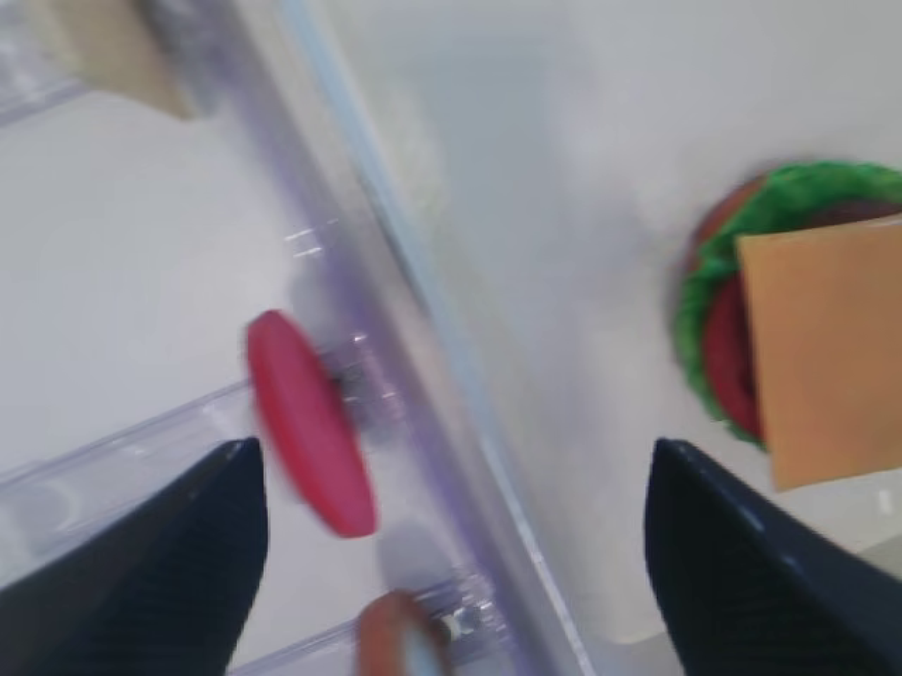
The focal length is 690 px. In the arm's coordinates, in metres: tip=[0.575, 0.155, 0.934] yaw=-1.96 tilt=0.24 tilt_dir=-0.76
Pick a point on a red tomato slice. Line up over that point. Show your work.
Red tomato slice: at (309, 423)
Where the gripper would land: (418, 322)
Gap right in the image ≈ -0.037 m
Gap up in the image ≈ -0.021 m
Image right, in the arm's axes = (cos(yaw), sin(yaw)) = (cos(-1.96), sin(-1.96)) = (-0.379, -0.925)
Image up, in the arm's axes = (-sin(yaw), cos(yaw)) = (0.925, -0.379)
Move = gap right × image right + gap up × image up = -0.037 × (-0.379, -0.925) + (-0.021) × (0.925, -0.379) = (-0.005, 0.042) m
Target = tip + move = (0.575, 0.155) + (-0.005, 0.042) = (0.570, 0.197) m
Length of the move = √((-0.005)² + 0.042²) = 0.042 m
Lined up before moving (within 0.02 m)? 0.042 ≥ 0.02, so no
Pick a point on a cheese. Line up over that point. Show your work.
Cheese: at (823, 361)
Where the gripper would land: (418, 322)
Gap right in the image ≈ 0.127 m
Gap up in the image ≈ -0.006 m
Image right, in the arm's axes = (cos(yaw), sin(yaw)) = (cos(-1.96), sin(-1.96)) = (-0.379, -0.925)
Image up, in the arm's axes = (-sin(yaw), cos(yaw)) = (0.925, -0.379)
Move = gap right × image right + gap up × image up = 0.127 × (-0.379, -0.925) + (-0.006) × (0.925, -0.379) = (-0.054, -0.115) m
Target = tip + move = (0.575, 0.155) + (-0.054, -0.115) = (0.521, 0.040) m
Length of the move = √((-0.054)² + (-0.115)²) = 0.127 m
Lined up before moving (within 0.02 m)? 0.127 ≥ 0.02, so no
